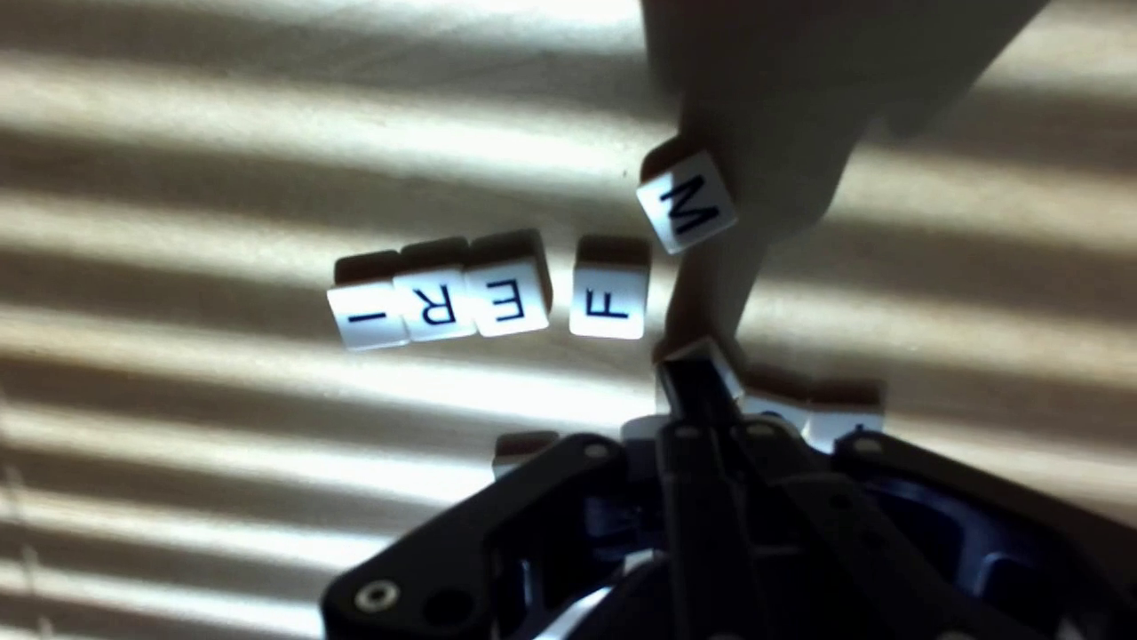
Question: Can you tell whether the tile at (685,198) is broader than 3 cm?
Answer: no

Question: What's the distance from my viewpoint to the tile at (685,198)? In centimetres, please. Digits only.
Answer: 15.0

